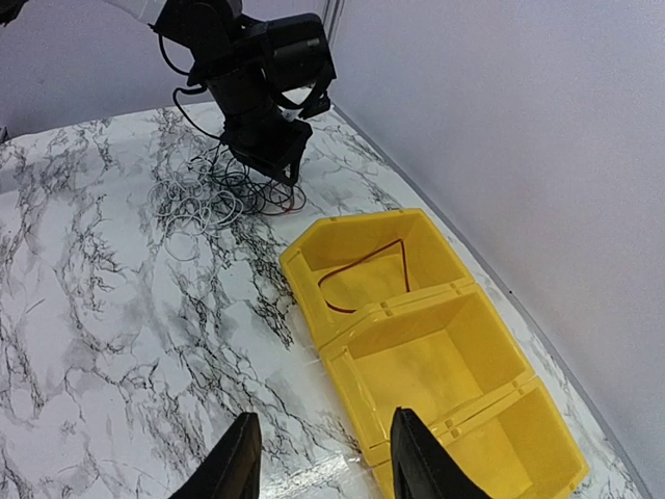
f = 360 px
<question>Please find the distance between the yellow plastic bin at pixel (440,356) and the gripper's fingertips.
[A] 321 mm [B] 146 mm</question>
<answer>[A] 321 mm</answer>
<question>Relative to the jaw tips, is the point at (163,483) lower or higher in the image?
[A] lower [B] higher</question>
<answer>[A] lower</answer>
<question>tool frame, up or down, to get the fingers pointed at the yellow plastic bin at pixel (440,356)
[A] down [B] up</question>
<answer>[A] down</answer>
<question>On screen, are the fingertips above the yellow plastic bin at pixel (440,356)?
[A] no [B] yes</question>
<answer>[A] no</answer>
